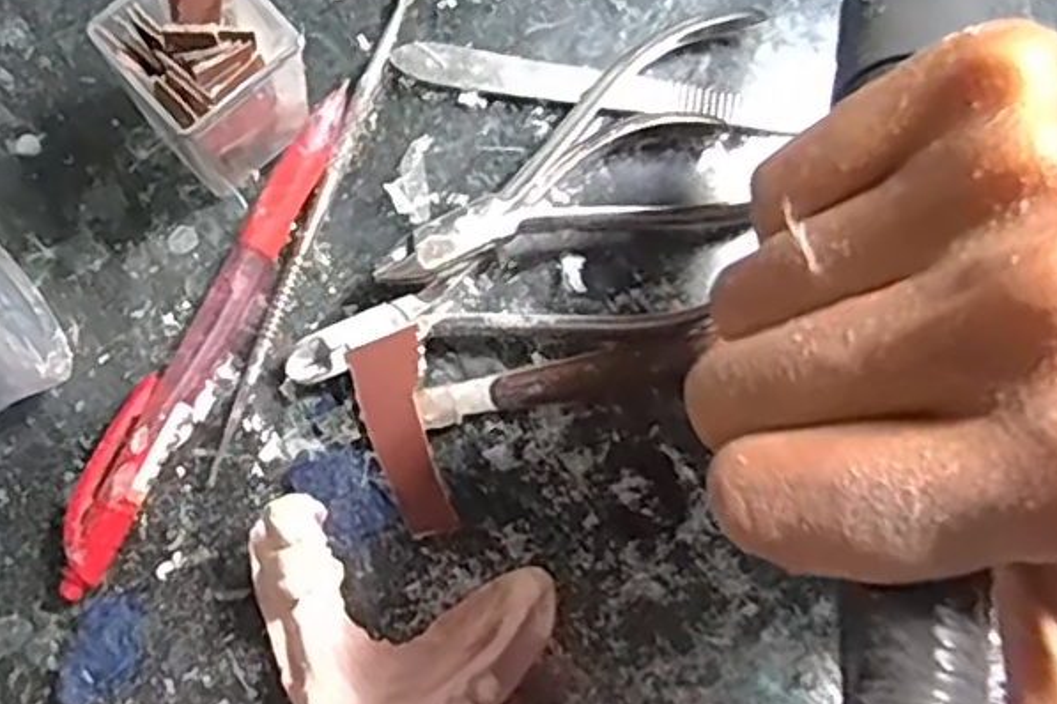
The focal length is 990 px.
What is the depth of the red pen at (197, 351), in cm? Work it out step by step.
Opposite edges: (344, 119), (60, 577)
True size across the line of sight ≈ 13.3 cm
Size in pixels = √((344 - 60)² + (577 - 119)²) = 539 px
Distance from the camera = focal length × true size / size in pixels = 990 × 13.3 / 539 = 24.4 cm
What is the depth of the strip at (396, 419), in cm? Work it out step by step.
Opposite edges: (380, 338), (423, 537)
True size across the line of sight ≈ 4.9 cm
Size in pixels = √((423 - 380)² + (537 - 338)²) = 204 px
Distance from the camera = focal length × true size / size in pixels = 990 × 4.9 / 204 = 23.8 cm
